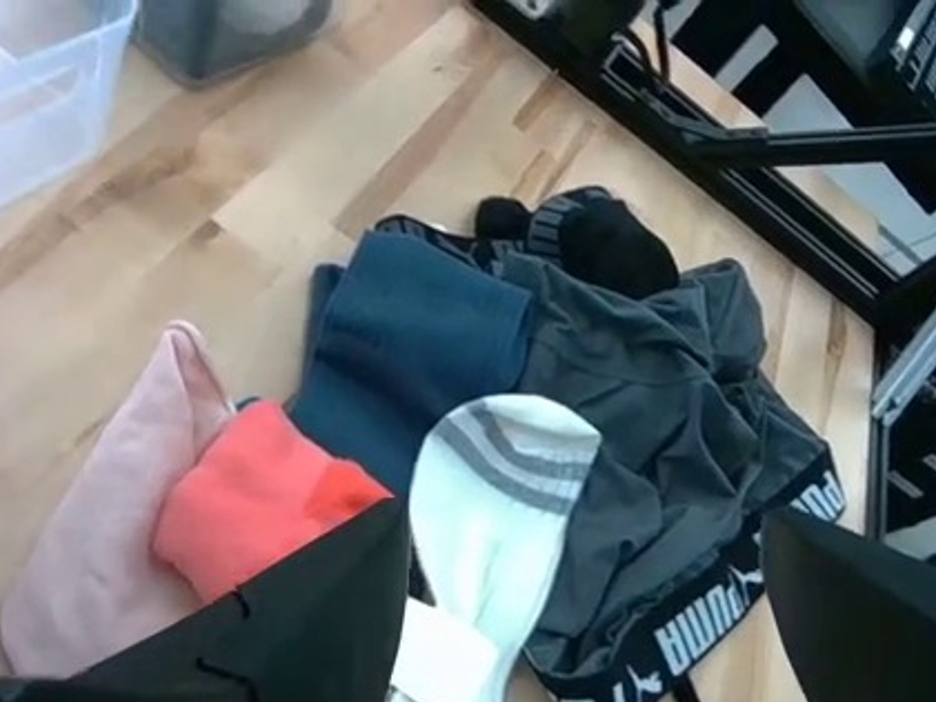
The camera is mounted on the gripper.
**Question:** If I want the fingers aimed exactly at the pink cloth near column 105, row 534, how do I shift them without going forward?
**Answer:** Left by 16.3 centimetres / down by 7.7 centimetres

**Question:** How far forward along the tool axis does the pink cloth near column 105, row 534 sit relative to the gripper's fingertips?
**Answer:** 13.3 centimetres

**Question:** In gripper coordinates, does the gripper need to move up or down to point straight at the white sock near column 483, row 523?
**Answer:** Down

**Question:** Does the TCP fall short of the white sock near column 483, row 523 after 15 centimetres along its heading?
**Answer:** Yep

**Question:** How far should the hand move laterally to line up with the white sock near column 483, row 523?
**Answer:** Left by 2.9 centimetres

